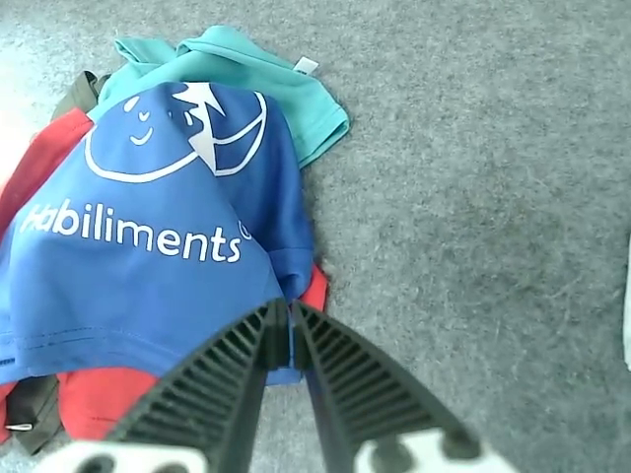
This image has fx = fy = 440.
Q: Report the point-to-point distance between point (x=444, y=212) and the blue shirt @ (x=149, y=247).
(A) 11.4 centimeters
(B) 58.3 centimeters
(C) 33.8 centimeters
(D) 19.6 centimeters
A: (D) 19.6 centimeters
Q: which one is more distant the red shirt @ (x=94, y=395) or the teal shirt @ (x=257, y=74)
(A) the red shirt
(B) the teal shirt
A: (B) the teal shirt
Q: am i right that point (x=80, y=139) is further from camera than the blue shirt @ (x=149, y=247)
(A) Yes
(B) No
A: (A) Yes
